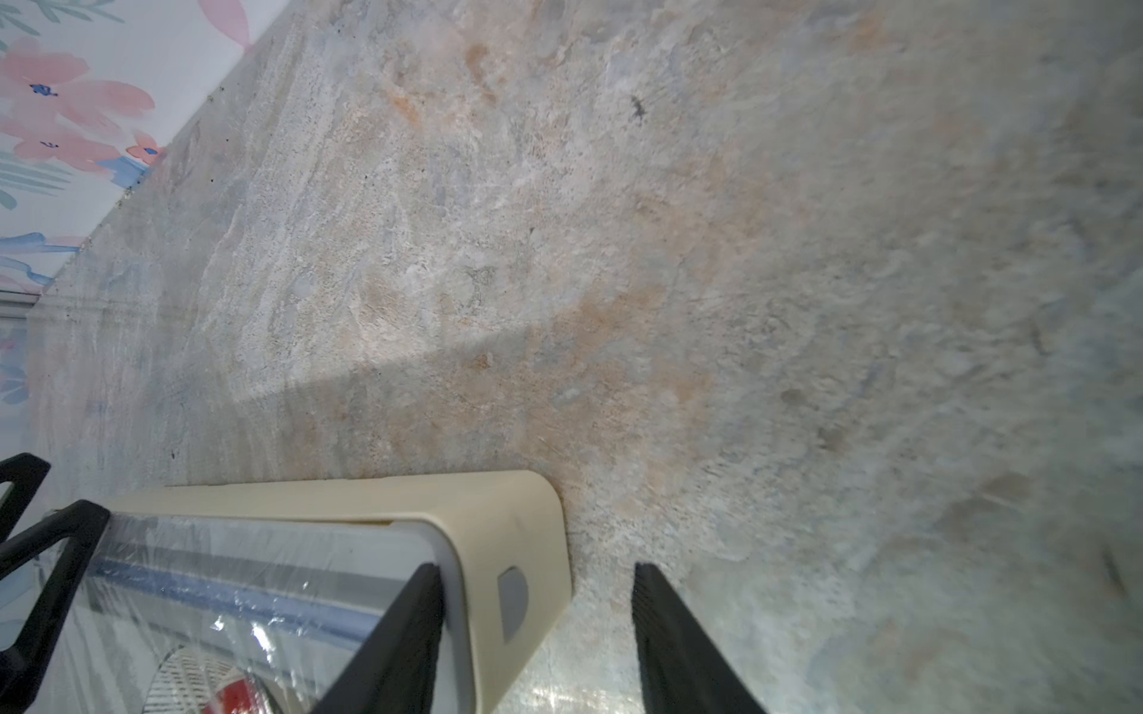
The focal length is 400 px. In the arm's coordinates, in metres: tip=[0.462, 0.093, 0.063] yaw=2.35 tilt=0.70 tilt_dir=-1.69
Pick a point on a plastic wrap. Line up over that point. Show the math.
Plastic wrap: at (224, 613)
Going straight down, the gripper lands at: (617, 522)
Error right in the picture ≈ -0.126 m
Error up in the picture ≈ -0.033 m
Picture right, in the arm's axes = (cos(yaw), sin(yaw)) = (cos(2.35), sin(2.35)) = (-0.703, 0.711)
Picture up, in the arm's axes = (-sin(yaw), cos(yaw)) = (-0.711, -0.703)
Move = error right * picture right + error up * picture up = -0.126 * (-0.703, 0.711) + (-0.033) * (-0.711, -0.703) = (0.112, -0.066) m
New position = tip + move = (0.462, 0.093) + (0.112, -0.066) = (0.574, 0.027) m
Length of the move = sqrt(0.112^2 + (-0.066)^2) = 0.130 m
Lined up before the move (within 0.02 m)? 0.130 >= 0.02, so no
